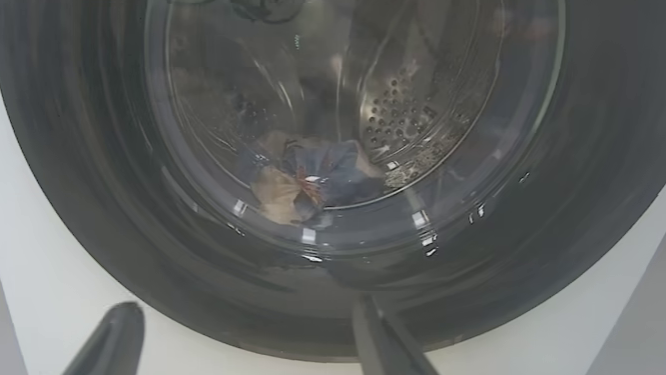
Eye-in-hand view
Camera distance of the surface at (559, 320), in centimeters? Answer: Roughly 47.7 cm from the viewpoint.
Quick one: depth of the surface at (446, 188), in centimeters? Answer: The surface at (446, 188) sits about 43.2 cm away.
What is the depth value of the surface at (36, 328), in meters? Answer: Somewhere near 0.445 m.
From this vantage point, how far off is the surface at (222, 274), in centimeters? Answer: 41.0 cm.
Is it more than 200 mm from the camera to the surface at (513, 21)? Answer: yes
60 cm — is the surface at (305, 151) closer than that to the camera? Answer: yes
